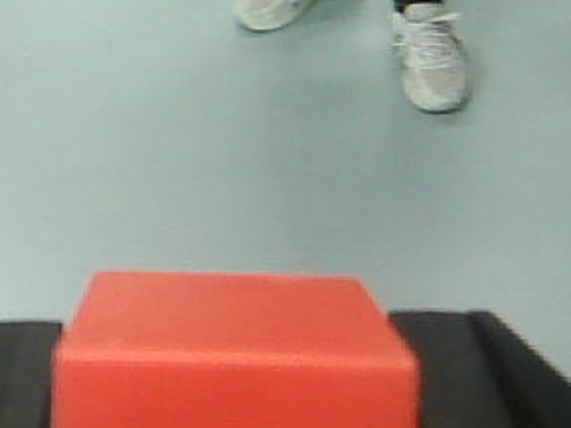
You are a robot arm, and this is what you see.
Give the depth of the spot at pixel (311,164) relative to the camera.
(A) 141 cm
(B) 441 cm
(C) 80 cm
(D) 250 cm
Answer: A
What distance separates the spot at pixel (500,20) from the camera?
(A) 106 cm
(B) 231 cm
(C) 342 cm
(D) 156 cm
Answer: D
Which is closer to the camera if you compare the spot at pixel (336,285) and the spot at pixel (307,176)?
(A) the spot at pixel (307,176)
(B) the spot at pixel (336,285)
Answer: B
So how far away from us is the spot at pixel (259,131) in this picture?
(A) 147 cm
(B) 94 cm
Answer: A
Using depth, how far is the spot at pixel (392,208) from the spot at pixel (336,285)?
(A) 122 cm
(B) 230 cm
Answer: A
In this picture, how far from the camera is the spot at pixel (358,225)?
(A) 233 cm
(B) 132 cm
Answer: B
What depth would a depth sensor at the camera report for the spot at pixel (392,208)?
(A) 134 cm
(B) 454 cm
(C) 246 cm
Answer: A
